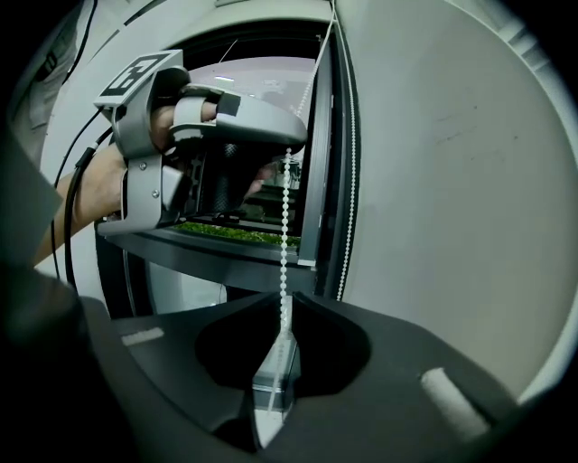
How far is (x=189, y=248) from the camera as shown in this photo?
255 millimetres

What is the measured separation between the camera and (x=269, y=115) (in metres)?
0.09

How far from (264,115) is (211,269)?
28.3 centimetres

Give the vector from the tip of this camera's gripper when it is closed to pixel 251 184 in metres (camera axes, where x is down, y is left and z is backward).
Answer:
(-0.098, 0.032, -0.023)

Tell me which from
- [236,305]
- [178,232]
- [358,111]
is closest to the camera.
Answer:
[236,305]

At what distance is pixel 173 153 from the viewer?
84 mm

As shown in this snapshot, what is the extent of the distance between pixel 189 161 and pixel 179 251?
24.4 cm

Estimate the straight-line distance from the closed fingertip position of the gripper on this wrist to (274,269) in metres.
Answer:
0.16

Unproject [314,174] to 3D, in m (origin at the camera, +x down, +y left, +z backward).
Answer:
(-0.099, -0.044, -0.237)

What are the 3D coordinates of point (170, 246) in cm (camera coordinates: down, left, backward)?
(4.1, 27.7, -25.4)

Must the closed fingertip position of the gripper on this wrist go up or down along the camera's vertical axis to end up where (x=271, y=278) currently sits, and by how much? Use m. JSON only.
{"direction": "down", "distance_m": 0.047}

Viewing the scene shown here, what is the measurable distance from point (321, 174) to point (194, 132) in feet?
0.68

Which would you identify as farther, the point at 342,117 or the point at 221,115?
the point at 342,117

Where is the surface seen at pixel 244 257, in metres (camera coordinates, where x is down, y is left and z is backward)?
(0.056, 0.090, -0.256)

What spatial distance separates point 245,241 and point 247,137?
204mm

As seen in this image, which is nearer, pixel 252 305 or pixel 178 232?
pixel 252 305

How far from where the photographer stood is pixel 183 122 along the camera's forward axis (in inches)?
2.59

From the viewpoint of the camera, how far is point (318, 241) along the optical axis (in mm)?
242

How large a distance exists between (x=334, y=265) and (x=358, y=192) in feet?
0.40

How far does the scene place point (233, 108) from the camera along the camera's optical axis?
7.4 cm

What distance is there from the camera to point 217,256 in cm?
25.6

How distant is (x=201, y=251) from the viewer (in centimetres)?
25.6

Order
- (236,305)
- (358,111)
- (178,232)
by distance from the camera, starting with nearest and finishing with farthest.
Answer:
(236,305)
(358,111)
(178,232)

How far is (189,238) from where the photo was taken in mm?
245

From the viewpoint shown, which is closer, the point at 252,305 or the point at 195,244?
the point at 252,305

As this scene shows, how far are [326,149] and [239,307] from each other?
0.898 feet

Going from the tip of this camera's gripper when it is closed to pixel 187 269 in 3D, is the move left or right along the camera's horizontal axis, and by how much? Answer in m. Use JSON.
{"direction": "left", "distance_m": 0.225}
